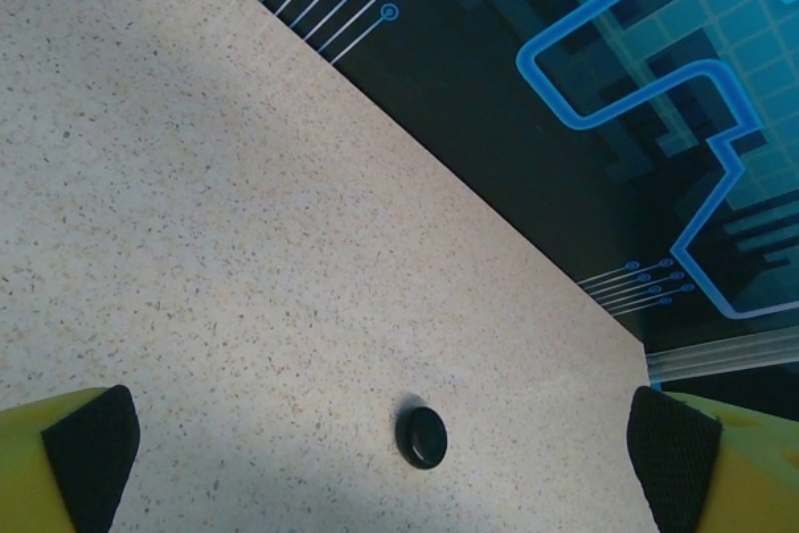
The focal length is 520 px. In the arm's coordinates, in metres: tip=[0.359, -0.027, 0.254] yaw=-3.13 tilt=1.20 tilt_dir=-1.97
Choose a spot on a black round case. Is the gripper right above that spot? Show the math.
Black round case: pixel (422, 437)
Where the gripper would land: (16, 489)
Gap right in the image ≈ 0.267 m
Gap up in the image ≈ 0.055 m
Image right, in the arm's axes = (cos(yaw), sin(yaw)) = (cos(-3.13), sin(-3.13)) = (-1.000, -0.012)
Image up, in the arm's axes = (-sin(yaw), cos(yaw)) = (0.012, -1.000)
Move = gap right × image right + gap up × image up = 0.267 × (-1.000, -0.012) + 0.055 × (0.012, -1.000) = (-0.266, -0.058) m
New position = tip + move = (0.359, -0.027) + (-0.266, -0.058) = (0.093, -0.085) m
Length of the move = √((-0.266)² + (-0.058)²) = 0.272 m
Lined up (within 0.02 m)? 0.272 ≥ 0.02, so no
